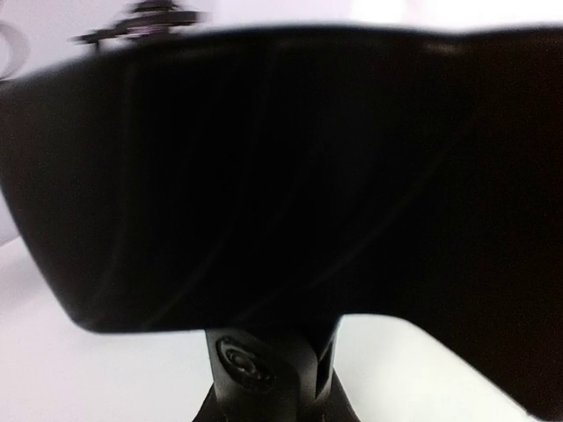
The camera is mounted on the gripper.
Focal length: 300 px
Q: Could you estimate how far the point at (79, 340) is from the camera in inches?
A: Somewhere near 11.1 inches.
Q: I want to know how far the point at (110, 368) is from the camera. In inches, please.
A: Its depth is about 10.2 inches.
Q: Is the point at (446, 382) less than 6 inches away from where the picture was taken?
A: No
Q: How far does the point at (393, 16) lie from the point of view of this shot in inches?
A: The camera is 15.6 inches from the point at (393, 16).
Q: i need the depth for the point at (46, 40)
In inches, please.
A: Its depth is about 13.9 inches.
